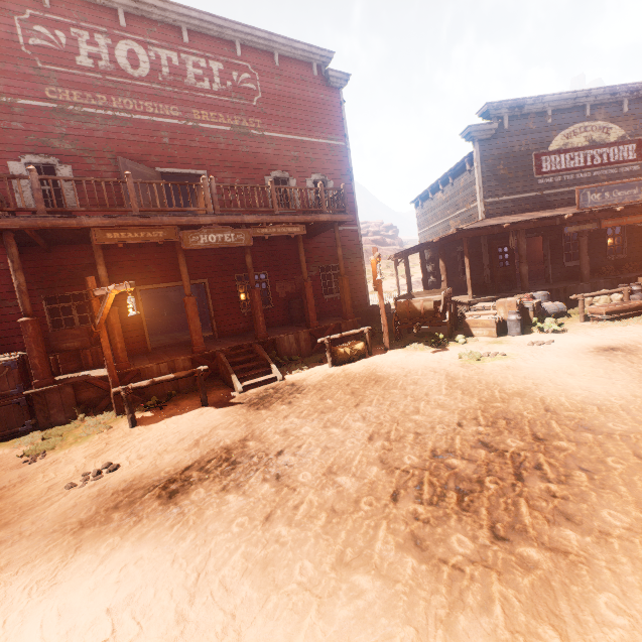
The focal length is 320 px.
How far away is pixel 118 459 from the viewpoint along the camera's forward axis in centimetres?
550

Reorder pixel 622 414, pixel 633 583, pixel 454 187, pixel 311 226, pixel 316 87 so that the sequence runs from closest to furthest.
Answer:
1. pixel 633 583
2. pixel 622 414
3. pixel 311 226
4. pixel 316 87
5. pixel 454 187

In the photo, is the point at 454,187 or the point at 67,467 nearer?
the point at 67,467

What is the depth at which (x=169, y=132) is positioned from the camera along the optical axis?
1160cm

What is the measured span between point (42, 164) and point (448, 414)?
13.1m

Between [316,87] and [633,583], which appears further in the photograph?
[316,87]

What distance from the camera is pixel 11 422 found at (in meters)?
7.51

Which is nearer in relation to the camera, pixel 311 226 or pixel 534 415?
pixel 534 415

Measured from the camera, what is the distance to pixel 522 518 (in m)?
3.01

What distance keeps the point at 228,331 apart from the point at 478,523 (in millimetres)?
11142

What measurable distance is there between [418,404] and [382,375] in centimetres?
213

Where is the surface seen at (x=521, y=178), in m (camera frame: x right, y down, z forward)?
(8.80, -6.23, 14.20)

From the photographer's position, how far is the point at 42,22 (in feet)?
31.9

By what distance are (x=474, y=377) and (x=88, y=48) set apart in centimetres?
1500

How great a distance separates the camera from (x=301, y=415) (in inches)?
245

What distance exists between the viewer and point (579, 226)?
493 inches

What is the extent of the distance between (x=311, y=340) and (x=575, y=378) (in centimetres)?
765

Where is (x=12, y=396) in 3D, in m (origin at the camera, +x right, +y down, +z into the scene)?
(-7.23, 1.77, 7.54)

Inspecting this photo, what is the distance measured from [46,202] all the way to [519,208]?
19.8 m

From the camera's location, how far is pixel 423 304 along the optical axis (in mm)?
10156

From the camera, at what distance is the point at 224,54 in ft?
41.2

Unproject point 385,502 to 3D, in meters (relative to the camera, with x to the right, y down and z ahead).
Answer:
(0.70, 1.97, 3.49)

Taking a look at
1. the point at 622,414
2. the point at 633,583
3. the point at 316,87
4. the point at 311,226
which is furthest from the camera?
the point at 316,87
